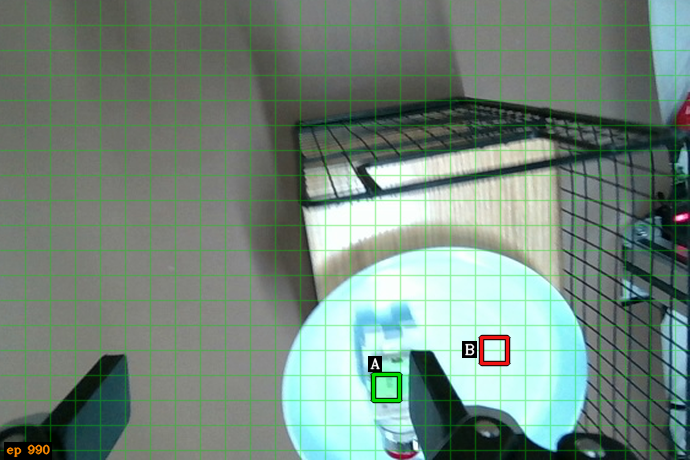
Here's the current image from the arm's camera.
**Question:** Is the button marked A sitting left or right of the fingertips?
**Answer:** right

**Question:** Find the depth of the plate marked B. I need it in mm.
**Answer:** 301 millimeters

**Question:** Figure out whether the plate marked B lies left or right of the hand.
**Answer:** right

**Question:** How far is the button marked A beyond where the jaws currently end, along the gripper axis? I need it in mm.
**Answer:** 102 millimeters

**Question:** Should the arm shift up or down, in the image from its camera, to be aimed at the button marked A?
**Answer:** down

